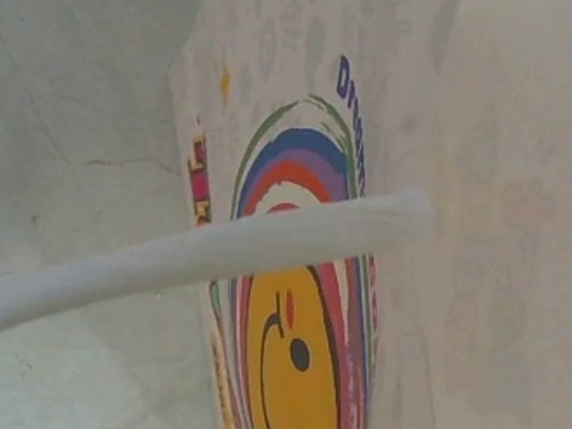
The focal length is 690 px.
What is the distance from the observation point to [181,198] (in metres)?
0.321

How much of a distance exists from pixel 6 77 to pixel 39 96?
0.046 feet

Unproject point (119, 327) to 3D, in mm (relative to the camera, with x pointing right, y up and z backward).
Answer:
(-74, -51, -313)

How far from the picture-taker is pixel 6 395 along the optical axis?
0.300m

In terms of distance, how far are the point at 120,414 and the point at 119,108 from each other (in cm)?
13.7

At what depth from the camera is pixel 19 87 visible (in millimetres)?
303

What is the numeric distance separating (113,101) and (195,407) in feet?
0.471

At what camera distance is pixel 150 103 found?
0.318m

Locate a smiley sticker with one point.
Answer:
(291, 363)

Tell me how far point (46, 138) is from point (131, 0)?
0.070m

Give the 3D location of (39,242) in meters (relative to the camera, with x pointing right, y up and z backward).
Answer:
(-0.105, -0.013, -0.304)

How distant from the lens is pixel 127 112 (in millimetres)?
315

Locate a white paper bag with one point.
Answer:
(334, 129)

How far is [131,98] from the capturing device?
31.6cm

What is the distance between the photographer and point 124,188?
0.314 meters

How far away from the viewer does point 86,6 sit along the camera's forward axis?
12.25 inches

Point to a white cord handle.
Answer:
(143, 271)
